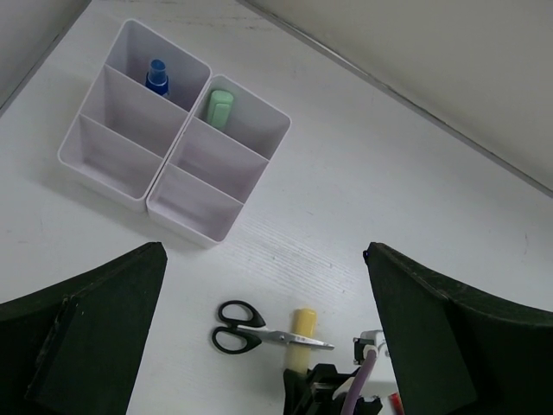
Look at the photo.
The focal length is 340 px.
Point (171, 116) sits 36 centimetres from the camera.
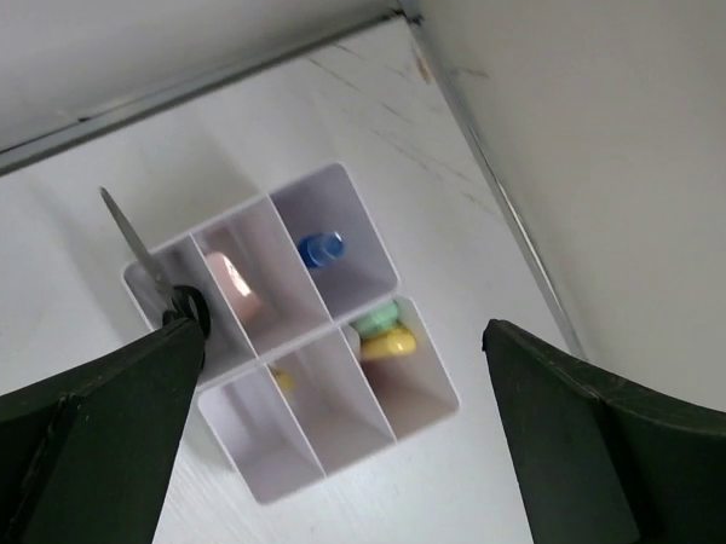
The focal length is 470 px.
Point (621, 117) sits 42 centimetres from the camera.
